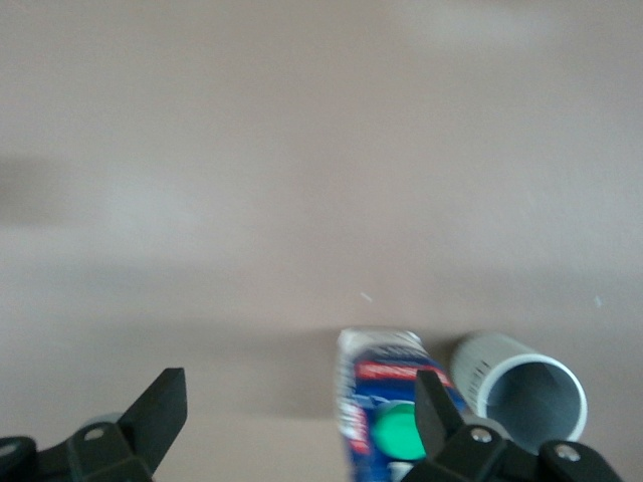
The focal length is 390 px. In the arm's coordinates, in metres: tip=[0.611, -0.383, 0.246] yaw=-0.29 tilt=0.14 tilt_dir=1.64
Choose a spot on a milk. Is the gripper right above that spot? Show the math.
Milk: at (387, 397)
Spot straight below the gripper: (327, 313)
Offset right in the image ≈ 0.045 m
Offset up in the image ≈ -0.033 m
Image right, in the arm's axes = (cos(yaw), sin(yaw)) = (cos(-0.29), sin(-0.29)) = (0.958, -0.286)
Image up, in the arm's axes = (-sin(yaw), cos(yaw)) = (0.286, 0.958)
Move = offset right × image right + offset up × image up = 0.045 × (0.958, -0.286) + (-0.033) × (0.286, 0.958) = (0.034, -0.044) m
Target = tip + move = (0.611, -0.383) + (0.034, -0.044) = (0.645, -0.427) m
Distance to move = √(0.034² + (-0.044)²) = 0.056 m
Lined up (within 0.02 m)? 0.056 ≥ 0.02, so no
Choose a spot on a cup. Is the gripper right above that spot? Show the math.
Cup: at (527, 395)
Spot straight below the gripper: (327, 313)
Offset right in the image ≈ 0.194 m
Offset up in the image ≈ -0.078 m
Image right, in the arm's axes = (cos(yaw), sin(yaw)) = (cos(-0.29), sin(-0.29)) = (0.958, -0.286)
Image up, in the arm's axes = (-sin(yaw), cos(yaw)) = (0.286, 0.958)
Move = offset right × image right + offset up × image up = 0.194 × (0.958, -0.286) + (-0.078) × (0.286, 0.958) = (0.164, -0.130) m
Target = tip + move = (0.611, -0.383) + (0.164, -0.130) = (0.775, -0.513) m
Distance to move = √(0.164² + (-0.130)²) = 0.209 m
Lined up (within 0.02 m)? 0.209 ≥ 0.02, so no
